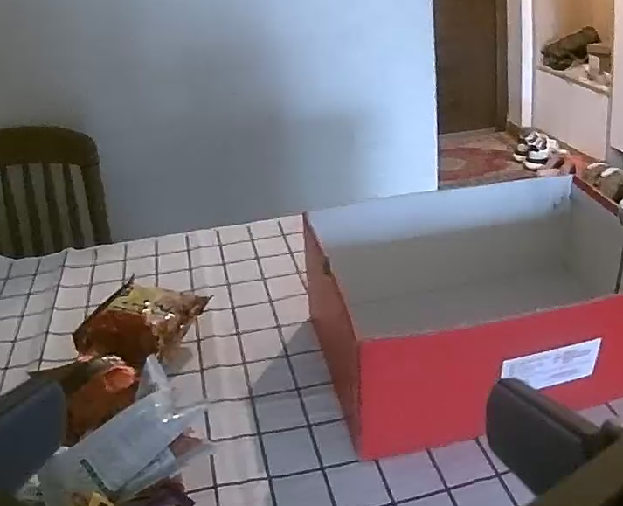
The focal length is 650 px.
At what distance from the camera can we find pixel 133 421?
40.3 centimetres

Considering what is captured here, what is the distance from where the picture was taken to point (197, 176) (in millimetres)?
1448

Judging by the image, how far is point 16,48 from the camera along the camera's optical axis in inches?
48.03

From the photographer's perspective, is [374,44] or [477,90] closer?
[374,44]

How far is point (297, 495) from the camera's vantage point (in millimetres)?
431

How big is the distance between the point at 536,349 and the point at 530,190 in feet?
0.781

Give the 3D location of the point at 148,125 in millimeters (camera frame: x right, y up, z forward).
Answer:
(-355, 278, 1369)

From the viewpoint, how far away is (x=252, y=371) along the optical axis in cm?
56.1

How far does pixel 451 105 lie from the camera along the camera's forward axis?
3.270 m

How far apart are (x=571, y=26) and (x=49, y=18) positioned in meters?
2.666

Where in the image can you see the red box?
(503, 310)

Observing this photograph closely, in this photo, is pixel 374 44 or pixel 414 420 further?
pixel 374 44

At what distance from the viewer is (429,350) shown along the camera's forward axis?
40.9 cm

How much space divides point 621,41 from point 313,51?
1.652 m

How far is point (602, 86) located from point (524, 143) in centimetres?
51.8

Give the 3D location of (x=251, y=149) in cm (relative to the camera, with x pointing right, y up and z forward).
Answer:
(-13.5, 23.2, 145.2)

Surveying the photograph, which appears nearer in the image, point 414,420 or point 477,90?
point 414,420

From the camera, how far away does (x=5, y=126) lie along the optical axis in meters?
1.283
